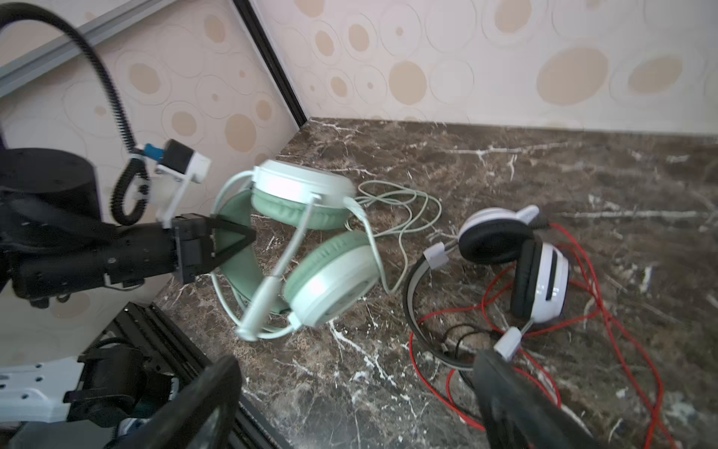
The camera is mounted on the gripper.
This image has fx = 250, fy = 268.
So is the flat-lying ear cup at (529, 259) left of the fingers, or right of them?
right
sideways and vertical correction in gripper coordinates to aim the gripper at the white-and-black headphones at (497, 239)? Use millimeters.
201mm to the right and 95mm down
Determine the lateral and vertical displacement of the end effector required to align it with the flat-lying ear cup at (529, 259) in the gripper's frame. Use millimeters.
213mm to the right and 91mm down
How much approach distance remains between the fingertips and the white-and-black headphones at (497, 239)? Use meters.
0.245m
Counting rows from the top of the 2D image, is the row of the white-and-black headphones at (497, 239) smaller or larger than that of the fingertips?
smaller
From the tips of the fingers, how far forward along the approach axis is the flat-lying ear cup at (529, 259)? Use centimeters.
19.3cm
